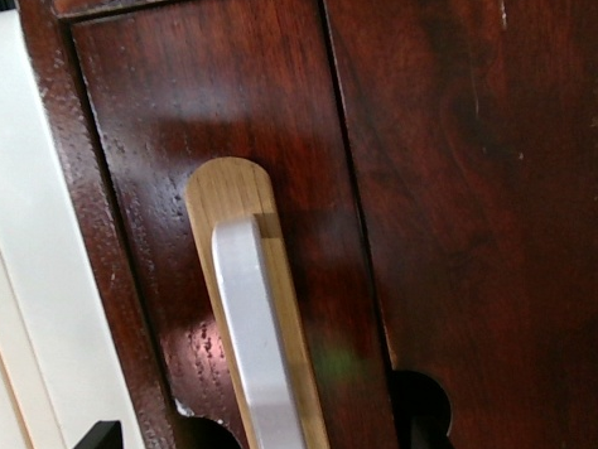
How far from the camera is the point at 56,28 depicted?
15.7cm

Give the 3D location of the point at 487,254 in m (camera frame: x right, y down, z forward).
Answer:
(0.069, 0.011, 0.178)

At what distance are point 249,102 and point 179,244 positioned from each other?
5.4 centimetres

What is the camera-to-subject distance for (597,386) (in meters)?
0.190

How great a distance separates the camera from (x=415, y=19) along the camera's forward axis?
6.48 inches

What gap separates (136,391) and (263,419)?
5.7cm

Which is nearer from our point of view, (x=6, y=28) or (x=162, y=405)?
(x=6, y=28)

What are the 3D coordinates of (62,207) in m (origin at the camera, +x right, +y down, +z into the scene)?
(-0.081, -0.006, 0.167)

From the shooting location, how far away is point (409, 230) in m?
0.175

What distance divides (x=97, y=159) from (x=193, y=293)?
56 mm

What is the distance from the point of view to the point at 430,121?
0.558 feet

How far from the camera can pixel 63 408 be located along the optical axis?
179mm

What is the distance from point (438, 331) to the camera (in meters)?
0.181

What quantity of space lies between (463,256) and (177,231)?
0.339 ft

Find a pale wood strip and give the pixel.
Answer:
(297, 352)

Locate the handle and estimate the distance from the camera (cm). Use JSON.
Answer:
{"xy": [259, 377], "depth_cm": 14.6}

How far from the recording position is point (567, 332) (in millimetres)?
185
